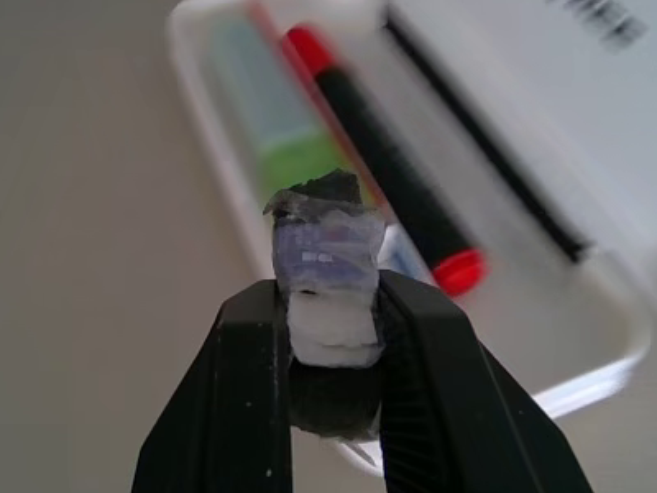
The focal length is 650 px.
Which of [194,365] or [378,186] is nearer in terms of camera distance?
[194,365]

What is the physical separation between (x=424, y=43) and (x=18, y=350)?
175 millimetres

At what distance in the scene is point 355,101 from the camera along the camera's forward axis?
8.67 inches

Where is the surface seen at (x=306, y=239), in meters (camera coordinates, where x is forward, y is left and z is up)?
(0.092, 0.003, 0.001)

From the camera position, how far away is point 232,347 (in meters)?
0.074

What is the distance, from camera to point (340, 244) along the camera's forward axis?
92 mm

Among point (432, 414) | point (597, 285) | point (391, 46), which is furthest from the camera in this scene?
point (391, 46)

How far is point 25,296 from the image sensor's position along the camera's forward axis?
198 millimetres

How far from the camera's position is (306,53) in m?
0.238

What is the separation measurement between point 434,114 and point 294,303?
0.167m

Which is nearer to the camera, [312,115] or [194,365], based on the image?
[194,365]

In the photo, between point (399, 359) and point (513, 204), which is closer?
point (399, 359)

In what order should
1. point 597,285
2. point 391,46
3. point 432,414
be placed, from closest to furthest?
point 432,414, point 597,285, point 391,46

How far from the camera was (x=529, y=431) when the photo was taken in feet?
0.222

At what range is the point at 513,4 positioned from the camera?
0.208m

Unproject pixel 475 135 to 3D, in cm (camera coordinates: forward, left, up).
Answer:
(22.2, -4.9, 3.7)

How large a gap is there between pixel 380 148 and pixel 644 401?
0.103m

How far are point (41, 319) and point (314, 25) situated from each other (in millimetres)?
157

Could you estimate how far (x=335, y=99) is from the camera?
223 mm

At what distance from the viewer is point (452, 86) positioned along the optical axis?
23.1 cm

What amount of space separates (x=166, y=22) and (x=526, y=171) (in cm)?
16.4

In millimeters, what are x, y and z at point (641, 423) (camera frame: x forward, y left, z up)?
(176, -81, -46)

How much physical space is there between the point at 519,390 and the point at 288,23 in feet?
0.724
